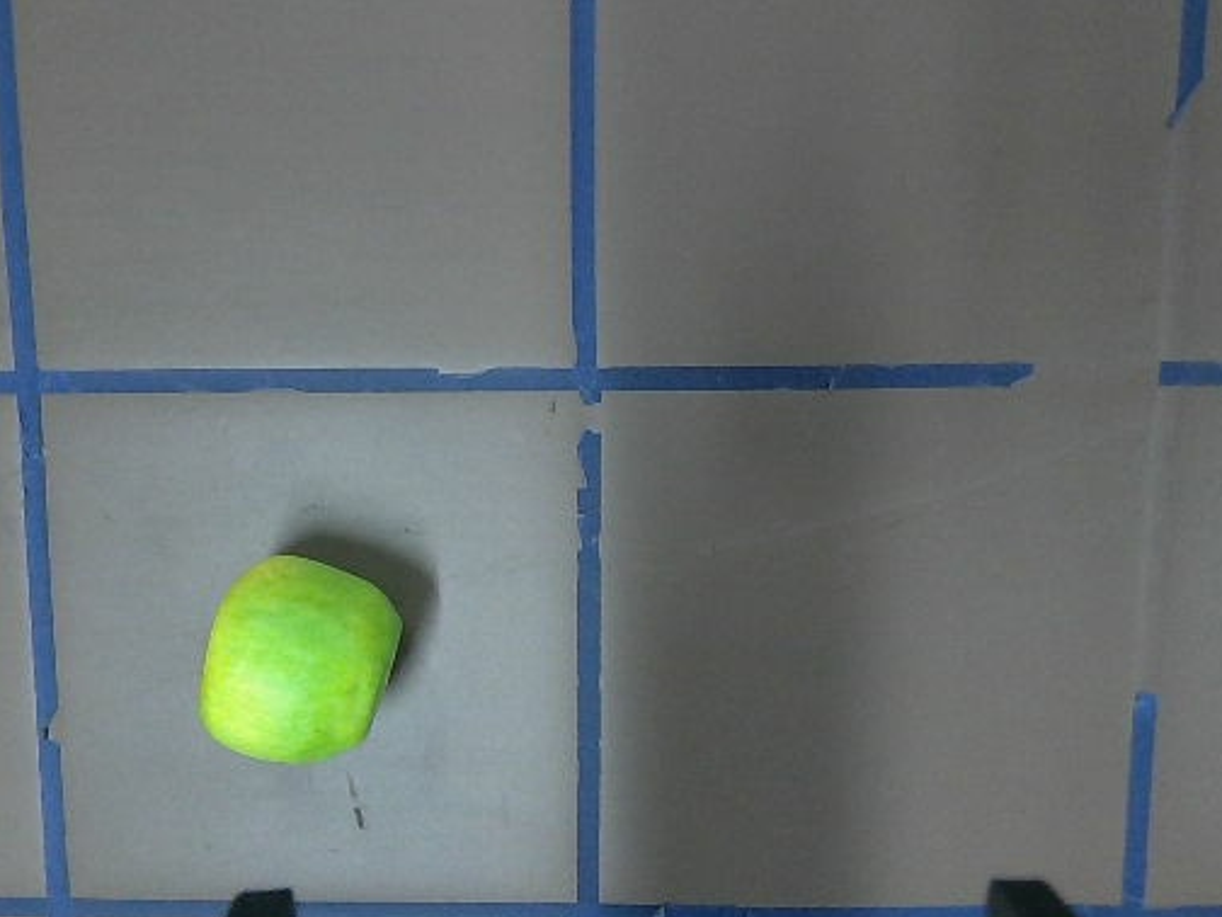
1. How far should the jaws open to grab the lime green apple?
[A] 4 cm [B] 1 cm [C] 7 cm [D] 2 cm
C
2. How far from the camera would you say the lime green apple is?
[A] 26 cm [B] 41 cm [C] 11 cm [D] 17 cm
B
